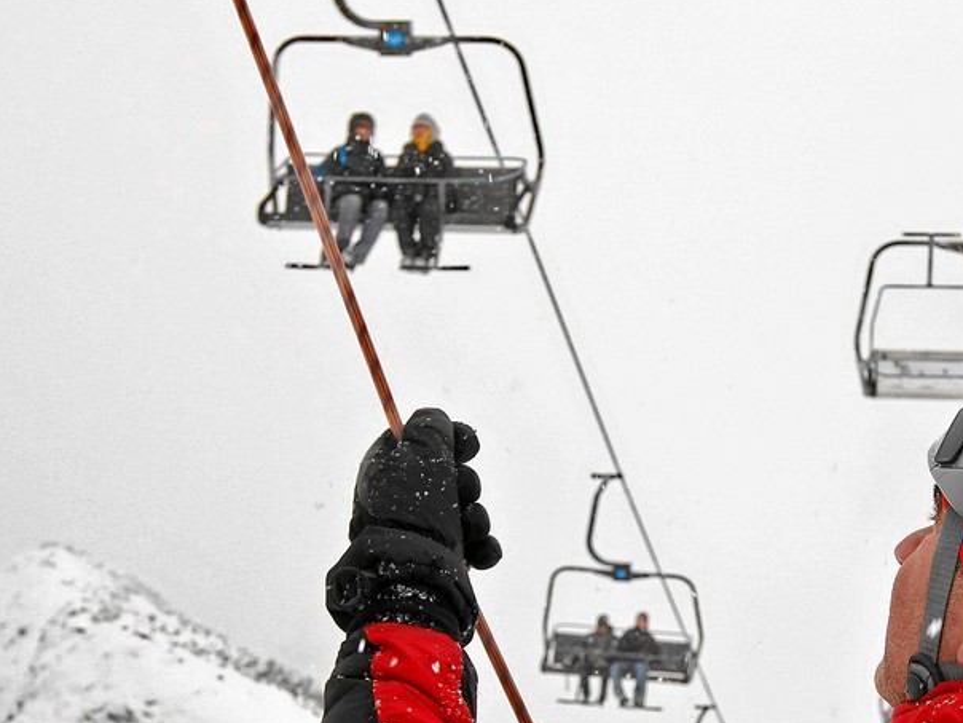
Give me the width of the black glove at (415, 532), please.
approximately 0.11 meters
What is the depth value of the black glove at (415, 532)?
approximately 1.42 meters
